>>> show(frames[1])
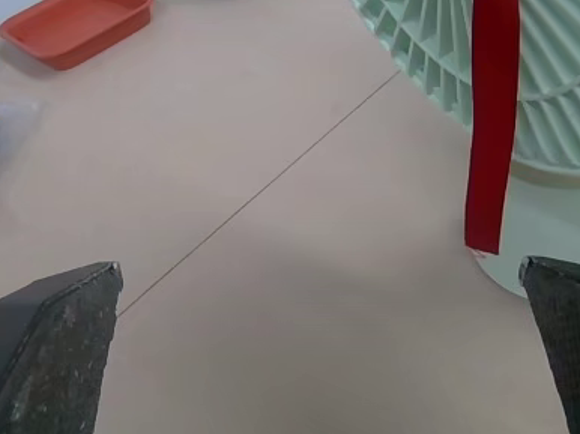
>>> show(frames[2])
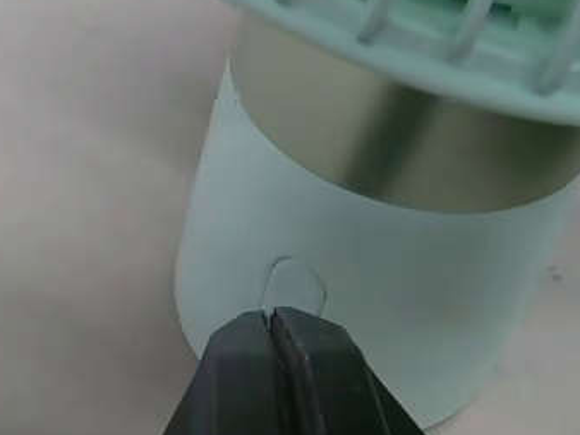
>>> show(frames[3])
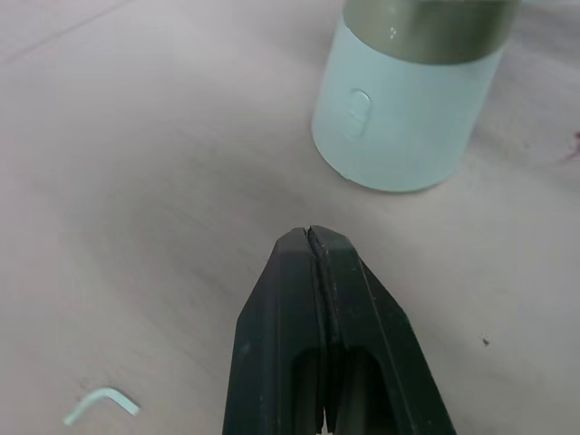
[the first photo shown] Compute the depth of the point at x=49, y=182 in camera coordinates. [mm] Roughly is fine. 363 mm.
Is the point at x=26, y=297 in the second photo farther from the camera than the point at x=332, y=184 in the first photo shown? No.
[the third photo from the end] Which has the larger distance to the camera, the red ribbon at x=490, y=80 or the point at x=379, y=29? The point at x=379, y=29.
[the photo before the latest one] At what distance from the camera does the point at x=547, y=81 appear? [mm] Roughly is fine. 71 mm.
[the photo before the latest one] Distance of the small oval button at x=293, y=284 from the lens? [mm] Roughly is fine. 116 mm.
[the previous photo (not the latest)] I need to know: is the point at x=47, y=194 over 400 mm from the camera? No.
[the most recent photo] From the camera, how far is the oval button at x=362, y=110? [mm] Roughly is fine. 147 mm.
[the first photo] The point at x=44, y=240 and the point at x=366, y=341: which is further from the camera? The point at x=44, y=240.
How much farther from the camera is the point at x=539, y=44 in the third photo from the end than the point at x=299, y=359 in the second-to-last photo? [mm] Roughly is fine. 62 mm.
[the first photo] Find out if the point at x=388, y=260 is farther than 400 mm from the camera No.
